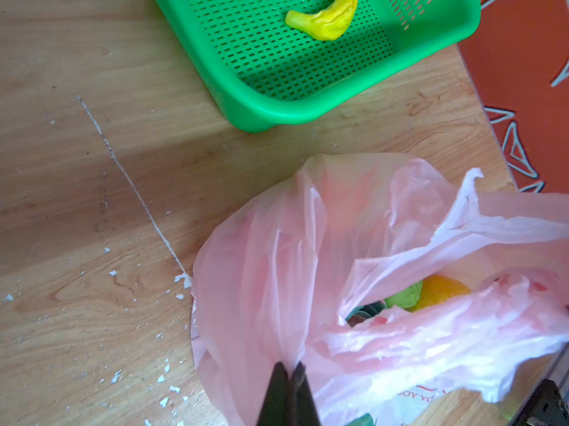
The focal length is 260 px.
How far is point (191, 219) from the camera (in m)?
0.245
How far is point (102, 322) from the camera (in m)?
0.207
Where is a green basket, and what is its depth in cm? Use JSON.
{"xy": [277, 77], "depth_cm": 30.0}
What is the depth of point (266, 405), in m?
0.072
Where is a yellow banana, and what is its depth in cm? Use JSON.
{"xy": [324, 25], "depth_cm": 30.9}
